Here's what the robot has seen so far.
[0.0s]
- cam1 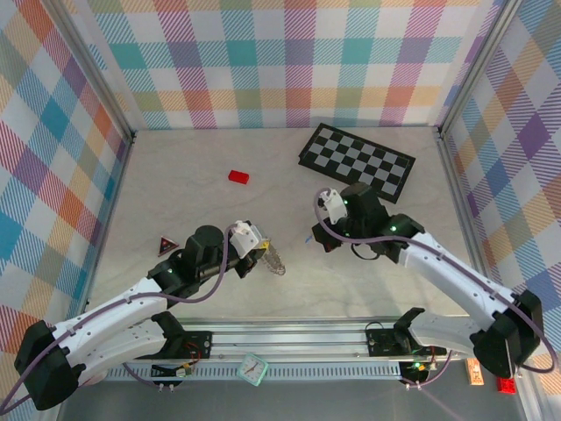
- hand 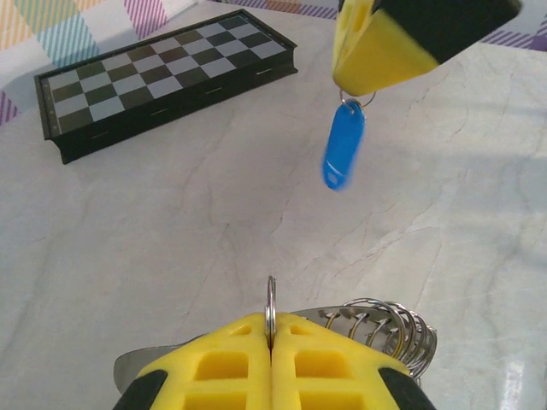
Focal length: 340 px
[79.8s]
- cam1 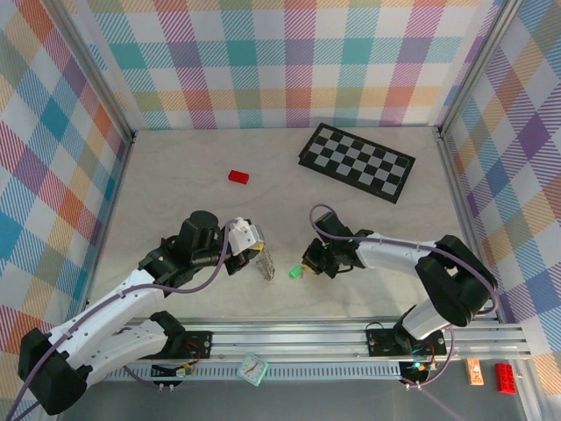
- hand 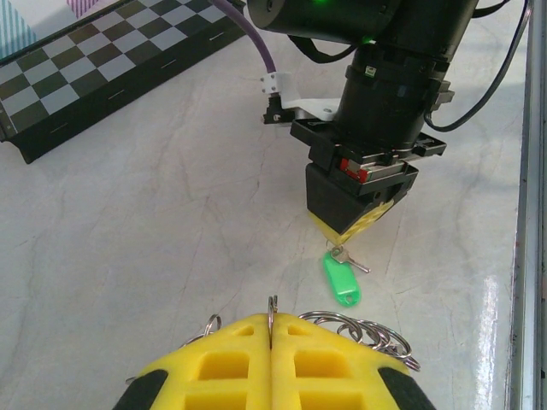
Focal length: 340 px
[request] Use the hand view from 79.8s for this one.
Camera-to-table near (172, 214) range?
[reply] 34.3 centimetres.
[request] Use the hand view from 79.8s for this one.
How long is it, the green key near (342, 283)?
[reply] 4.8 centimetres.
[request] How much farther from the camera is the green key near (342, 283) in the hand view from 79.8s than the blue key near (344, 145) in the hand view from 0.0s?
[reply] 10.6 centimetres.
